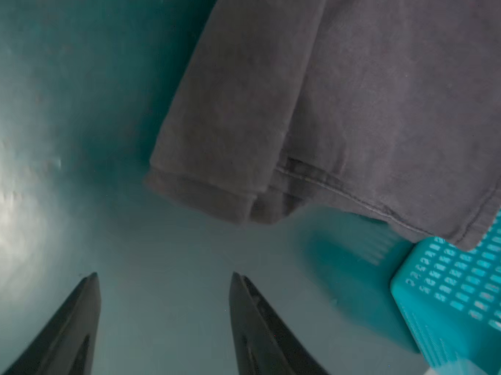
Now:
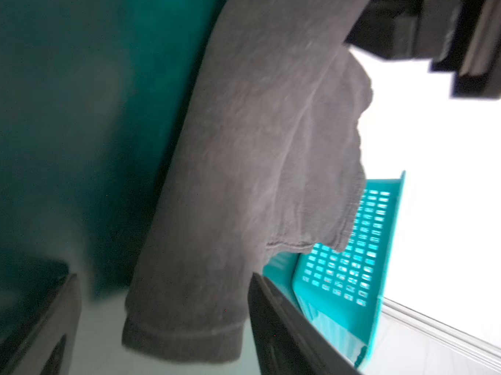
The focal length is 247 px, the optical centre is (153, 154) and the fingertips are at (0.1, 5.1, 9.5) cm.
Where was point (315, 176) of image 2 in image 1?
[418, 136]
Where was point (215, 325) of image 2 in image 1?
[212, 175]
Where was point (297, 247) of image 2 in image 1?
[374, 211]
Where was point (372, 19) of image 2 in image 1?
out of view
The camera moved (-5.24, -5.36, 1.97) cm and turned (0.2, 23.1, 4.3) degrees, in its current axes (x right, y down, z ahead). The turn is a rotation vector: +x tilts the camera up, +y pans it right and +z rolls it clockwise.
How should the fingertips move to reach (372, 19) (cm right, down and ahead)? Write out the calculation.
In image 1: out of view, so can't triangulate
Depth ≈ 10.9 cm
Right of the camera ≈ 9.7 cm
Down from the camera ≈ -5.6 cm
From the fingertips = (right, down, depth) - fingertips = (9.7, -5.6, 10.9) - (0.1, 5.1, 9.5) = (9.6, -10.7, 1.4) cm
Is that point where the fingertips would close? no
